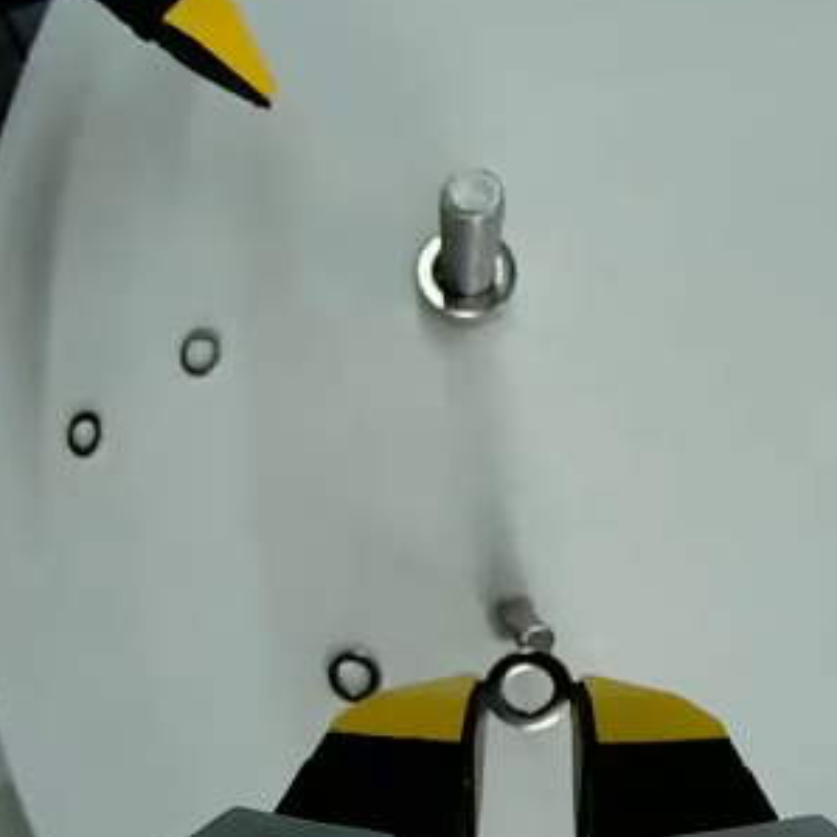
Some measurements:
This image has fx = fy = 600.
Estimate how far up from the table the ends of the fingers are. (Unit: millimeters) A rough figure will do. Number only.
72
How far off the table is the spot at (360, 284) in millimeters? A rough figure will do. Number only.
0
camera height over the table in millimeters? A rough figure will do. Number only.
207
